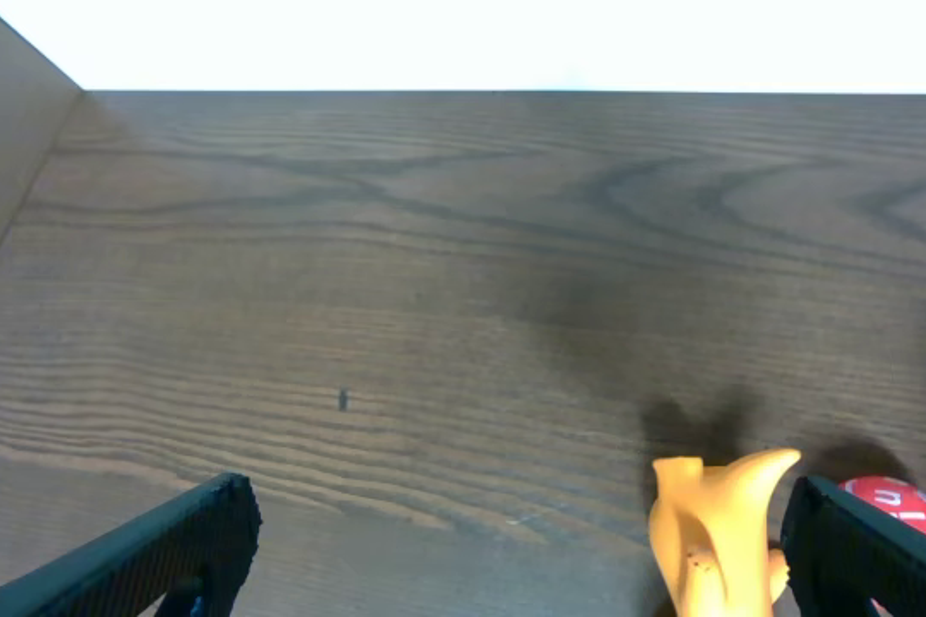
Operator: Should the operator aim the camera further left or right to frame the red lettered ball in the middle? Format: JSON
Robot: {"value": "right"}
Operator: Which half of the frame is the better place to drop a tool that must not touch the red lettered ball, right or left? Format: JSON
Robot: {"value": "left"}
